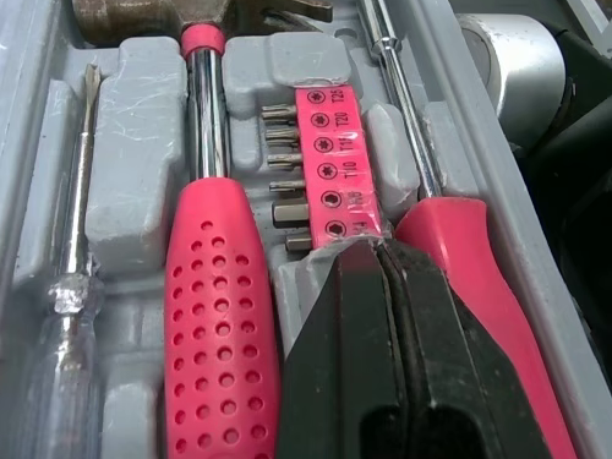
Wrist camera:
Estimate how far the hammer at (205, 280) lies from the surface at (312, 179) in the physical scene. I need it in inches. approx 1.3 inches
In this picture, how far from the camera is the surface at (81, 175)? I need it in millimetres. 107 millimetres.
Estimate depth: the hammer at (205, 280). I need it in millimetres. Estimated at 95 millimetres.
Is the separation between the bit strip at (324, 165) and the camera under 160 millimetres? Yes.
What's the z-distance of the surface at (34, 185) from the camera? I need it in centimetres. Roughly 10.4 centimetres.
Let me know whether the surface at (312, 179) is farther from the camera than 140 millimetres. No.
